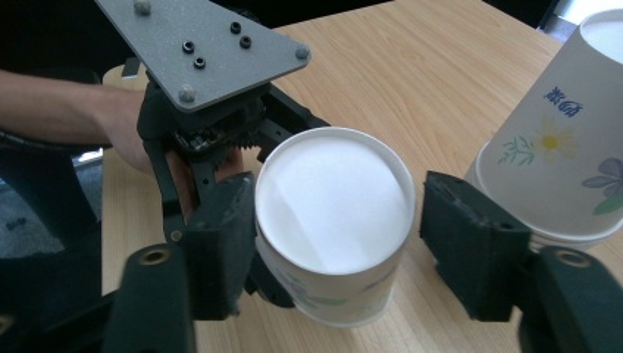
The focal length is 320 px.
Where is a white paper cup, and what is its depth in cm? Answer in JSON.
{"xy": [335, 190], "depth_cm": 9.4}
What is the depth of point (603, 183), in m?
0.128
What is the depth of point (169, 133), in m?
0.160
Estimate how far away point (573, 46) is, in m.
0.120
